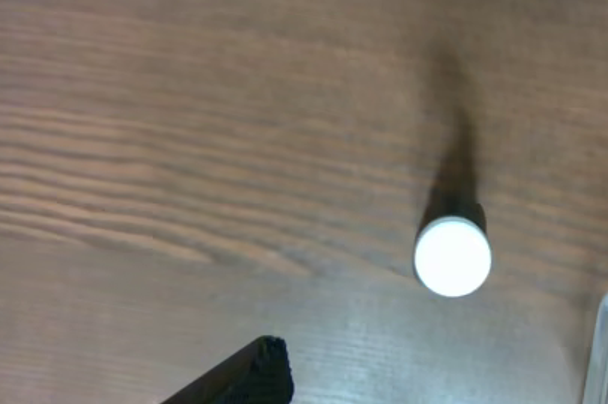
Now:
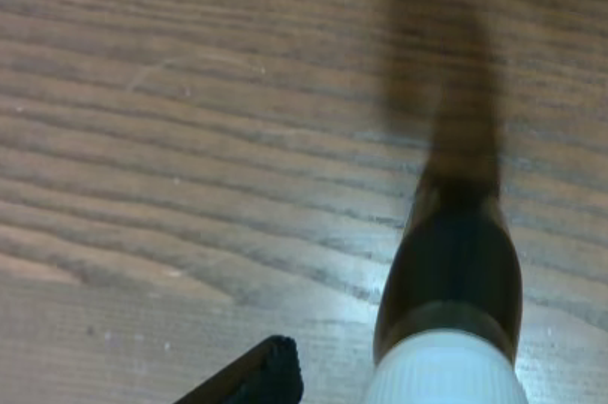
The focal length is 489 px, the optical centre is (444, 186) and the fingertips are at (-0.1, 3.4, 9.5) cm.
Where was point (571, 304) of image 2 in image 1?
[522, 274]
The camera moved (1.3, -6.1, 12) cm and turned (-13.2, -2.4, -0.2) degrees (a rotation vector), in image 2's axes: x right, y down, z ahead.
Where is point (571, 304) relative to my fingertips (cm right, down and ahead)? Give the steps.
Match in image 1: (522, 274)
Lens distortion: small
Corrected for the turn = (522, 274) rotated by (13.2, 2.4, 0.2) degrees = (542, 161)
Parallax in y = 161 - 304 = -143 px
Pixels from centre = 161 - 186 = -25 px
Depth = (focal length * move down - pixels from centre * move ahead) / parallax = (489 * (-6.1) - (-25) * 12) / (-143) = (-2982.9 - (-300)) / (-143) = -2682.9 / (-143) = 18.8 cm
Right of the camera = (x - centre x) * depth / focal length = (571 - 444) * 18.8 / 489 = 4.9 cm
Down from the camera = (y - centre y) * depth / focal length = (304 - 186) * 18.8 / 489 = 4.5 cm
Offset = (right, down, depth) - fingertips = (4.9, 4.5, 18.8) - (-0.1, 3.4, 9.5) = (5.0, 1.1, 9.3) cm
Would the fingertips close on that exact spot? no
